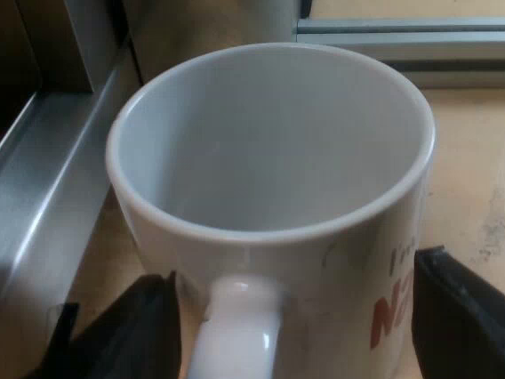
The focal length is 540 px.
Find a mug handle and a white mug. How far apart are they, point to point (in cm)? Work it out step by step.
Mug handle: at (236, 343), depth ≈ 10.7 cm
White mug: at (268, 165), depth ≈ 19.4 cm
Gap across the image ≈ 3.8 cm
Depth gap = 19.4 − 10.7 = 8.7 cm
Straight-line distance = √(gap across the image² + depth gap²) = √(3.8² + 8.7²) = 9.5 cm
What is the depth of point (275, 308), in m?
0.117
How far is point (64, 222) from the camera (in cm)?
18.9
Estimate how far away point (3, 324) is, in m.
0.155
